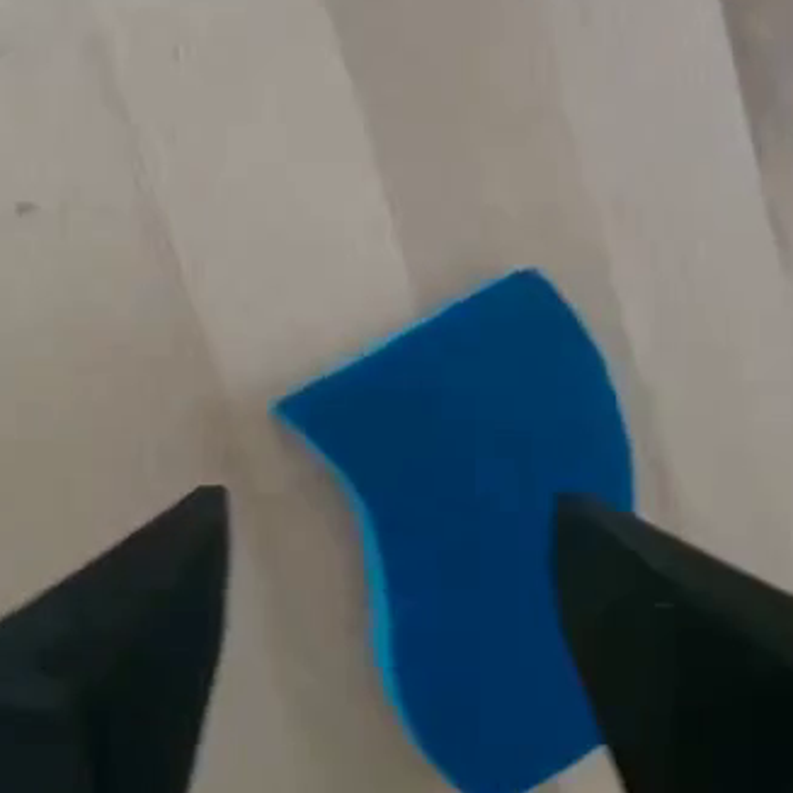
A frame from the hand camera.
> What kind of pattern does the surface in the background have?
It has slanted bands in slightly different pale shades, like wooden planks.
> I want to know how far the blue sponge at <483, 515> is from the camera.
Approximately 17.3 centimetres.
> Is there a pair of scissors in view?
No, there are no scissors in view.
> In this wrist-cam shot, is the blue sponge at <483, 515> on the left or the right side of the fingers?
Right for the blue sponge at <483, 515>.
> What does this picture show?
A flat blue piece with curved sides lies on a pale, plank-like surface, with two dark gripper fingers reaching in from the lower corners.
